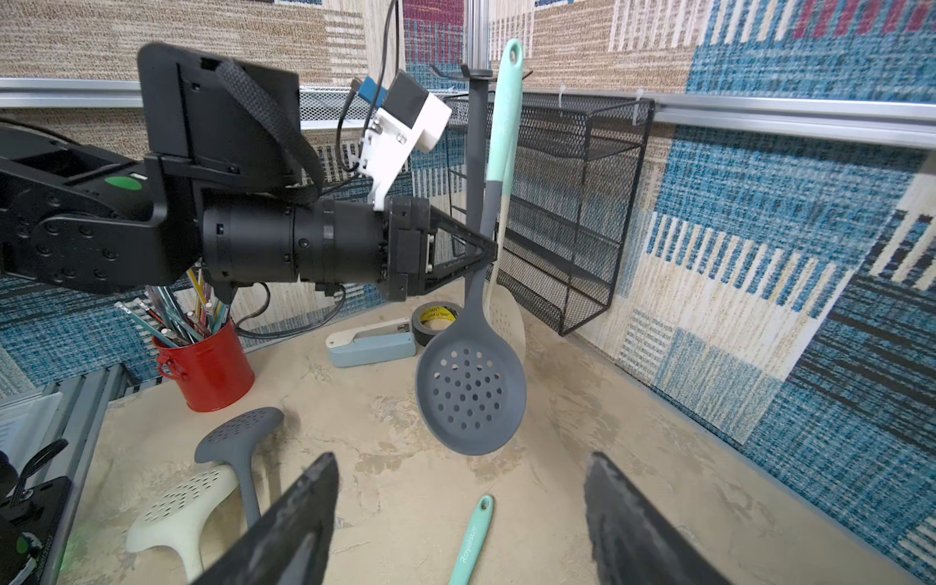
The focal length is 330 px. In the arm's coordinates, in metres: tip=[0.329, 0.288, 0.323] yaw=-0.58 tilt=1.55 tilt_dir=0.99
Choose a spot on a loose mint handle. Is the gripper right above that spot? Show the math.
Loose mint handle: at (472, 536)
Spot straight below the gripper: below the picture
Gap right in the picture ≈ 0.012 m
Gap up in the picture ≈ 0.135 m
Picture right, in the arm's axes = (cos(yaw), sin(yaw)) = (cos(-0.58), sin(-0.58)) = (0.836, -0.548)
Picture up, in the arm's axes = (-sin(yaw), cos(yaw)) = (0.548, 0.836)
Move = gap right × picture right + gap up × picture up = 0.012 × (0.836, -0.548) + 0.135 × (0.548, 0.836) = (0.084, 0.106) m
New position = tip + move = (0.329, 0.288) + (0.084, 0.106) = (0.413, 0.394) m
Distance to move = √(0.084² + 0.106²) = 0.135 m
Lined up (within 0.02 m)? 0.135 ≥ 0.02, so no
